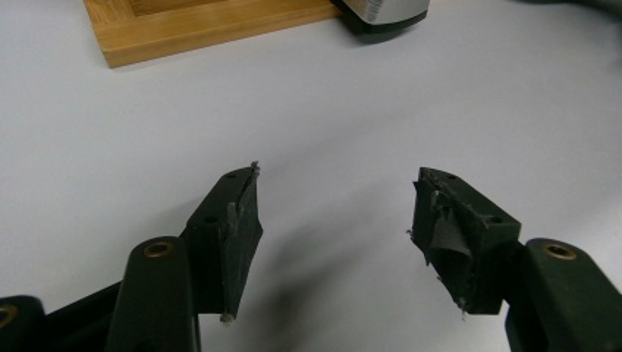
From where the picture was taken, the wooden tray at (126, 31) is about 6.0in away.
